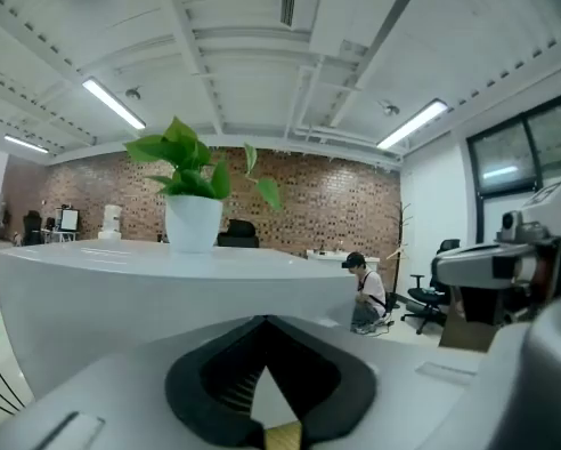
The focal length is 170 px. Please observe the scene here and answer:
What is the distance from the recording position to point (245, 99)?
7.516 ft

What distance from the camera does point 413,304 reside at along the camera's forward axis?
231.1 centimetres

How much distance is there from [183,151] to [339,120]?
2.846 m

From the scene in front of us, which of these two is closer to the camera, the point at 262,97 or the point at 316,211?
the point at 262,97

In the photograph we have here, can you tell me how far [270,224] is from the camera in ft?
9.456

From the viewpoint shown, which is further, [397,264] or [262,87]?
[397,264]

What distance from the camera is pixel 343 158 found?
304.5 cm

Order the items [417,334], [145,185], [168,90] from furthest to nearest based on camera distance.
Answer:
[145,185]
[168,90]
[417,334]

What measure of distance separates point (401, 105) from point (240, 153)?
270.5 cm

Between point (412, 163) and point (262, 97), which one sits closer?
point (262, 97)

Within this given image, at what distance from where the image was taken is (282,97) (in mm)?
2227

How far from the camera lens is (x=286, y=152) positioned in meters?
2.995

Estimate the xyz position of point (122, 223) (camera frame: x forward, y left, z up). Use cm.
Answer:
(256.3, 300.5, 7.5)

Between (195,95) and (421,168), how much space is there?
13.038 ft

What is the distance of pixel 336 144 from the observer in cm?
302.6

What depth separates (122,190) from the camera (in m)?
2.604

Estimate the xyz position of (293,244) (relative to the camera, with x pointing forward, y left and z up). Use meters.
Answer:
(2.906, -0.224, -0.338)

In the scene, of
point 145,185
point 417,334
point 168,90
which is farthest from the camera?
point 145,185

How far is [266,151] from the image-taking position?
9.703 feet

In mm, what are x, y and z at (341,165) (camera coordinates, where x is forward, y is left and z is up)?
(3084, -1144, 1127)

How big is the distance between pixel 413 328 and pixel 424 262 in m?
1.220

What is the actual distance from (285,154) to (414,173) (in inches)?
97.76

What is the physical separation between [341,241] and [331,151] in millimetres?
1628
